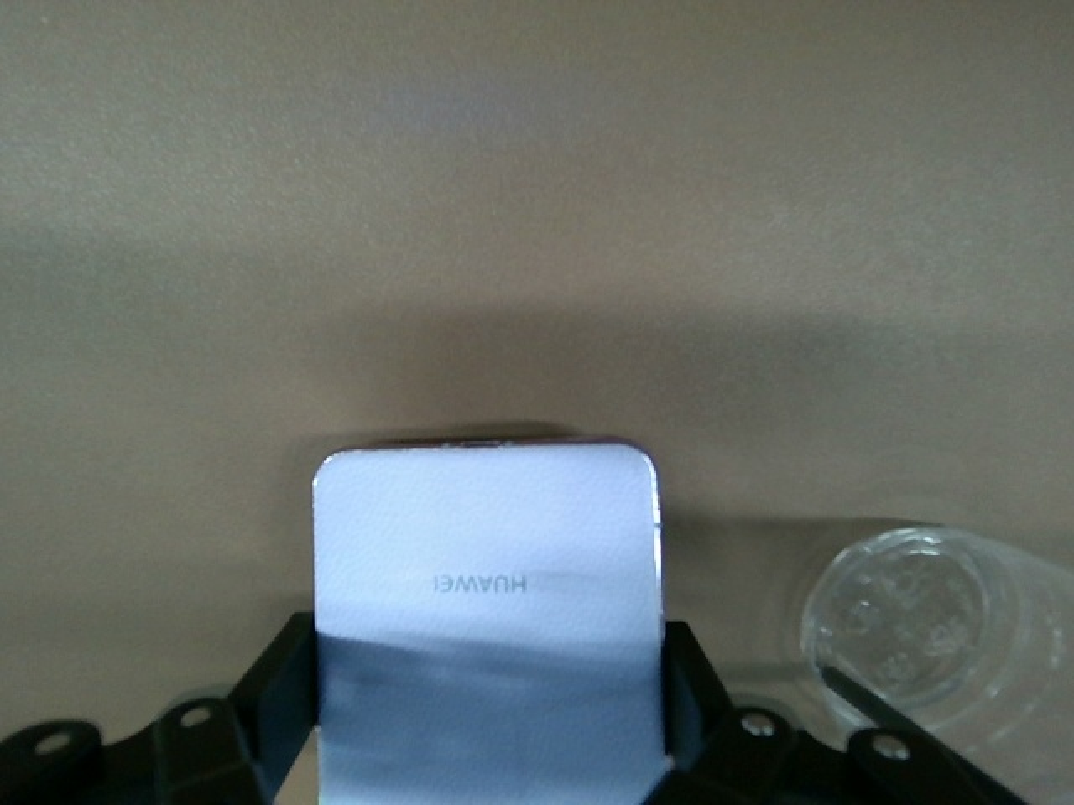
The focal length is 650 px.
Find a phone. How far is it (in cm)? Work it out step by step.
Location: (490, 604)
Edges: (318, 628), (662, 620)
Span in the image = sqrt((662 - 318)**2 + (628 - 620)**2) = 344 px
Real span ~ 7.2 cm
Depth = focal length * real span / span in the image = 650 * 7.2 / 344 = 13.6 cm
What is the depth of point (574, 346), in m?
0.156
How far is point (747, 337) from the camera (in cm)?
15.9
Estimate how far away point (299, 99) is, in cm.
14.2
